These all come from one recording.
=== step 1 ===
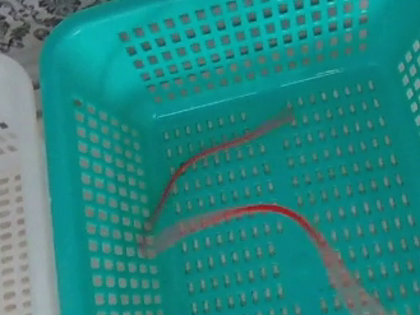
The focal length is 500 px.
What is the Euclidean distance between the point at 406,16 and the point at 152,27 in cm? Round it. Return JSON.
{"result_cm": 17}
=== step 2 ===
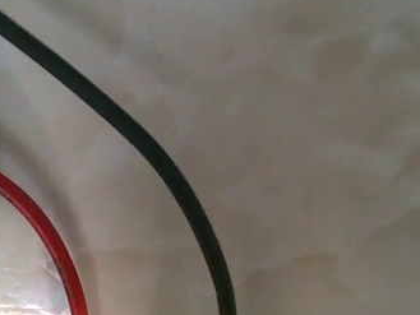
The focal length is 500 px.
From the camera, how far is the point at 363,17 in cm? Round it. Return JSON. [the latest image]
{"result_cm": 9}
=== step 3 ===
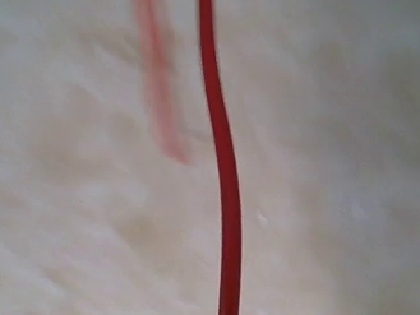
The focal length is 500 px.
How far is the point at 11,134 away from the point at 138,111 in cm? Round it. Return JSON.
{"result_cm": 10}
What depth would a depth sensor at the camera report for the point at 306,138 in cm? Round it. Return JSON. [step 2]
{"result_cm": 9}
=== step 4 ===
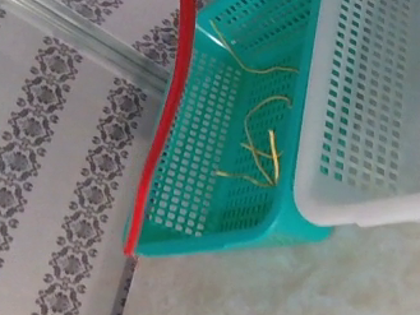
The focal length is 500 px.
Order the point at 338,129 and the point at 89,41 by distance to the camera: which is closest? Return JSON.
{"result": "point at 338,129"}
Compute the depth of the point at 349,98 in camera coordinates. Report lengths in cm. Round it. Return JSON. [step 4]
{"result_cm": 43}
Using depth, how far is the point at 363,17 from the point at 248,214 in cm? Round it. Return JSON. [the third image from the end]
{"result_cm": 4}
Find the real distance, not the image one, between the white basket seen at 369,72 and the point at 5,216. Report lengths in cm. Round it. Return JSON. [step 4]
{"result_cm": 55}
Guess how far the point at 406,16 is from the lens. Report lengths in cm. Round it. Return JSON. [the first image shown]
{"result_cm": 33}
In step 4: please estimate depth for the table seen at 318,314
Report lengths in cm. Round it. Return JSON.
{"result_cm": 45}
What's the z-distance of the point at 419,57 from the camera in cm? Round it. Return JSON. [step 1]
{"result_cm": 34}
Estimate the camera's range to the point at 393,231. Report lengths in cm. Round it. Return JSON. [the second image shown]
{"result_cm": 9}
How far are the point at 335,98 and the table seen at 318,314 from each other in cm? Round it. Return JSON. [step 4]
{"result_cm": 19}
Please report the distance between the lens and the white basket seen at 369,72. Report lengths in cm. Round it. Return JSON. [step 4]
{"result_cm": 45}
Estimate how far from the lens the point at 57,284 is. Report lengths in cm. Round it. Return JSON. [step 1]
{"result_cm": 27}
